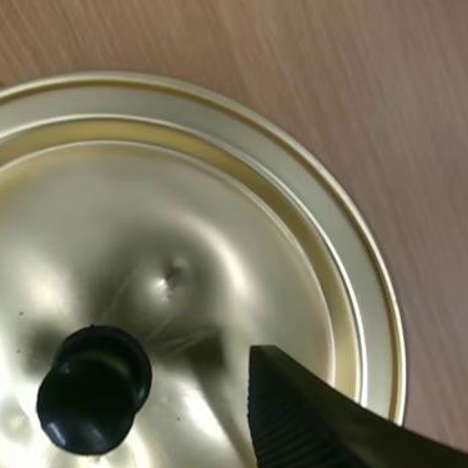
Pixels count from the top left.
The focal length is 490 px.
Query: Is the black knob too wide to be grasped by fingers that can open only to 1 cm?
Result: yes
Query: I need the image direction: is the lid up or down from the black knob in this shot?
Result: up
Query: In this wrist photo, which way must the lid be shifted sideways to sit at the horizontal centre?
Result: right
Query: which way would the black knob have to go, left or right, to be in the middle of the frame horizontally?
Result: right
